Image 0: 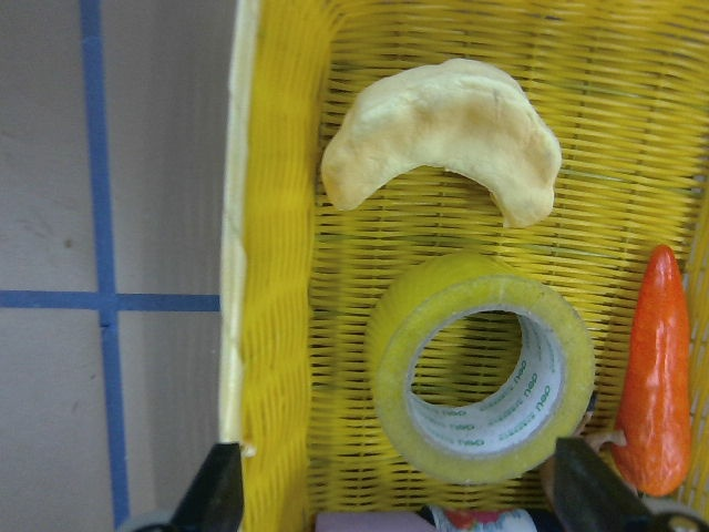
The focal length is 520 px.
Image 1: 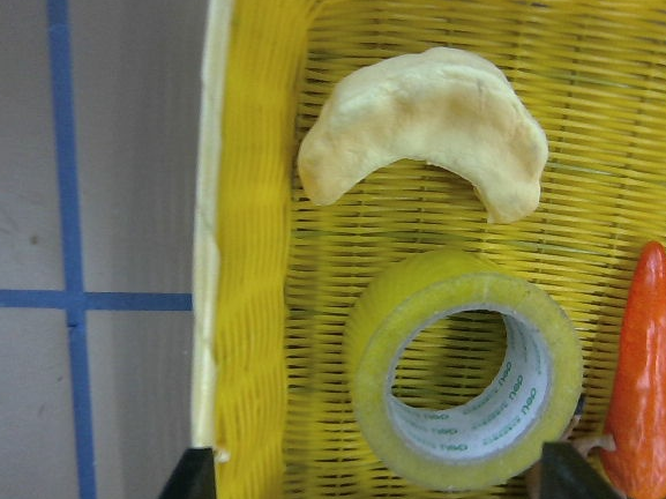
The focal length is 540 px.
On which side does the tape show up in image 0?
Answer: right
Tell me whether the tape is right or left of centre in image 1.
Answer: right
